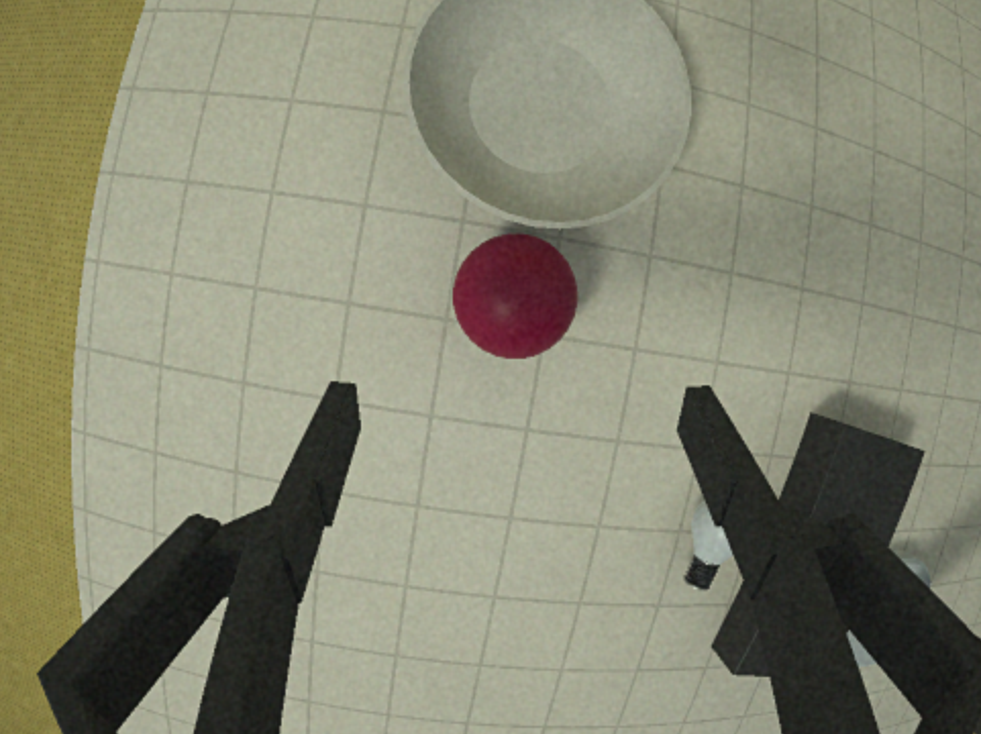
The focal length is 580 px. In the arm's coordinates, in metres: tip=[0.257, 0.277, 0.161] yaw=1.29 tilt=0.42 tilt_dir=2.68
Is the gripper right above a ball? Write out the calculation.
Ball: at (514, 296)
Going straight down, the gripper lands at: (484, 353)
Offset right in the picture ≈ 0.007 m
Offset up in the picture ≈ 0.030 m
Picture right, in the arm's axes = (cos(yaw), sin(yaw)) = (cos(1.29), sin(1.29)) = (0.277, 0.961)
Picture up, in the arm's axes = (-sin(yaw), cos(yaw)) = (-0.961, 0.277)
Move = offset right · picture right + offset up · picture up = 0.007 · (0.277, 0.961) + 0.030 · (-0.961, 0.277) = (-0.027, 0.015) m
Goal = tip + move = (0.257, 0.277) + (-0.027, 0.015) = (0.230, 0.292) m
Length of the move = √((-0.027)² + 0.015²) = 0.031 m
Lined up (within 0.02 m)? 0.031 ≥ 0.02, so no
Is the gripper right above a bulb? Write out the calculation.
Bulb: at (706, 549)
Going straight down, the gripper lands at: (484, 353)
Offset right in the picture ≈ 0.118 m
Offset up in the picture ≈ -0.103 m
Picture right, in the arm's axes = (cos(yaw), sin(yaw)) = (cos(1.29), sin(1.29)) = (0.277, 0.961)
Picture up, in the arm's axes = (-sin(yaw), cos(yaw)) = (-0.961, 0.277)
Move = offset right · picture right + offset up · picture up = 0.118 · (0.277, 0.961) + (-0.103) · (-0.961, 0.277) = (0.132, 0.085) m
Goal = tip + move = (0.257, 0.277) + (0.132, 0.085) = (0.389, 0.362) m
Length of the move = √(0.132² + 0.085²) = 0.157 m
Lined up (within 0.02 m)? 0.157 ≥ 0.02, so no
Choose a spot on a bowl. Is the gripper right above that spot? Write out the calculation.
Bowl: at (547, 92)
Going straight down, the gripper lands at: (484, 353)
Offset right in the picture ≈ 0.029 m
Offset up in the picture ≈ 0.134 m
Picture right, in the arm's axes = (cos(yaw), sin(yaw)) = (cos(1.29), sin(1.29)) = (0.277, 0.961)
Picture up, in the arm's axes = (-sin(yaw), cos(yaw)) = (-0.961, 0.277)
Move = offset right · picture right + offset up · picture up = 0.029 · (0.277, 0.961) + 0.134 · (-0.961, 0.277) = (-0.121, 0.065) m
Goal = tip + move = (0.257, 0.277) + (-0.121, 0.065) = (0.136, 0.342) m
Length of the move = √((-0.121)² + 0.065²) = 0.137 m
Lined up (within 0.02 m)? 0.137 ≥ 0.02, so no
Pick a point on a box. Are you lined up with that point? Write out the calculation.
Box: at (827, 490)
Going straight down, the gripper lands at: (484, 353)
Offset right in the picture ≈ 0.188 m
Offset up in the picture ≈ -0.073 m
Picture right, in the arm's axes = (cos(yaw), sin(yaw)) = (cos(1.29), sin(1.29)) = (0.277, 0.961)
Picture up, in the arm's axes = (-sin(yaw), cos(yaw)) = (-0.961, 0.277)
Move = offset right · picture right + offset up · picture up = 0.188 · (0.277, 0.961) + (-0.073) · (-0.961, 0.277) = (0.122, 0.160) m
Goal = tip + move = (0.257, 0.277) + (0.122, 0.160) = (0.379, 0.437) m
Length of the move = √(0.122² + 0.160²) = 0.201 m
Lined up (within 0.02 m)? 0.201 ≥ 0.02, so no
